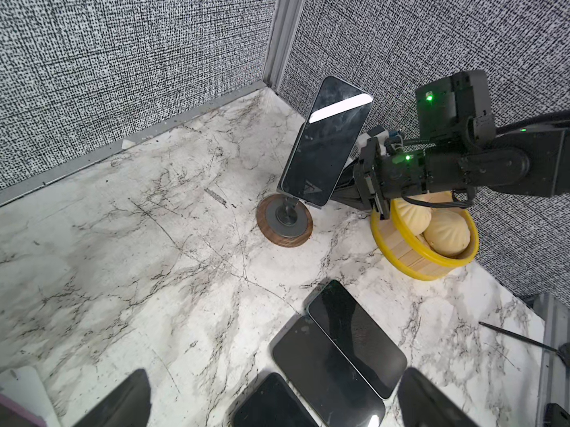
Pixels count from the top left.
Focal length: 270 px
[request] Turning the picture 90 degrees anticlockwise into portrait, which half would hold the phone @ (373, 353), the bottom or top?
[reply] top
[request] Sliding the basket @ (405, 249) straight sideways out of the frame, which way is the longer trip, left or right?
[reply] left
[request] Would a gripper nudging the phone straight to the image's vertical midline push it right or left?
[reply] left
